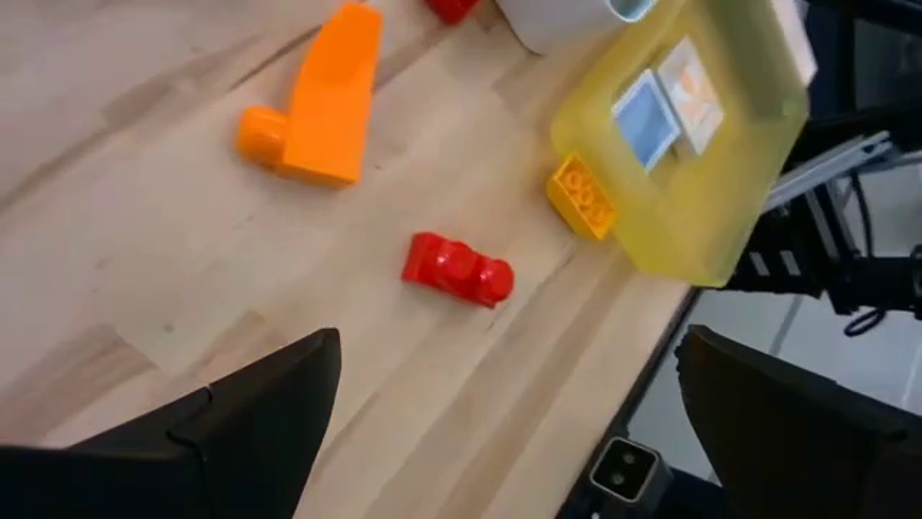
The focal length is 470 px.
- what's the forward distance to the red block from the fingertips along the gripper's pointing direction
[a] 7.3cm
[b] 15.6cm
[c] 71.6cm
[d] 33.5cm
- [b] 15.6cm
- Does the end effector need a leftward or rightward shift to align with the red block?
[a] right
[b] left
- [b] left
